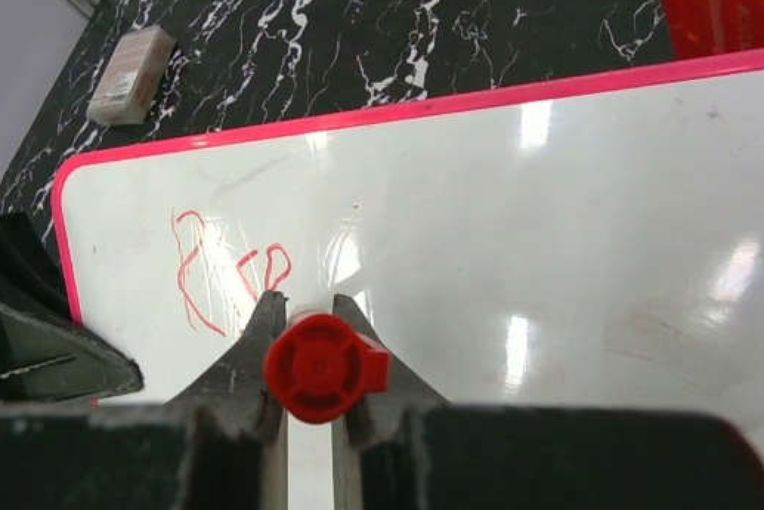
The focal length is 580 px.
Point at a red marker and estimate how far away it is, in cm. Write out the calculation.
Location: (321, 367)
Endpoints: (293, 413), (356, 332)
Size in the image = √((356 - 293)² + (413 - 332)²) = 103 px
Physical size ≈ 1.5 cm
Depth = focal length · physical size / size in the image = 580 · 1.5 / 103 = 8.4 cm
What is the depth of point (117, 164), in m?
0.27
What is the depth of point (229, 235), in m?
0.25
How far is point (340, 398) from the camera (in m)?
0.09
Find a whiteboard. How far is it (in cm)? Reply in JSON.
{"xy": [547, 249], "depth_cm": 19.1}
